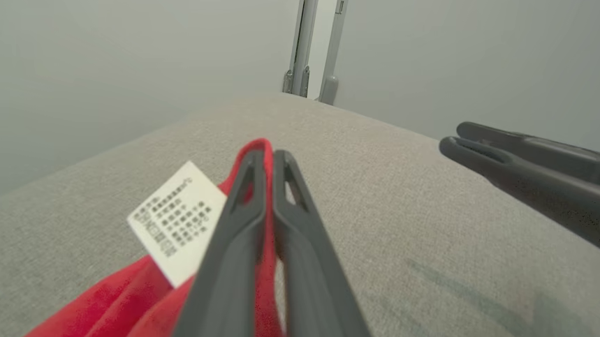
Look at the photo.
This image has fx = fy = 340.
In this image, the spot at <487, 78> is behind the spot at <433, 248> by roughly 52.4 centimeters.
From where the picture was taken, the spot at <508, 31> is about 74.6 centimeters away.
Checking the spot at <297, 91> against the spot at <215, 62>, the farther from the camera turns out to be the spot at <297, 91>.
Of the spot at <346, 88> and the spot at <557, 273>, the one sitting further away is the spot at <346, 88>.
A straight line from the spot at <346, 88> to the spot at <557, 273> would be 80.5 centimeters long.
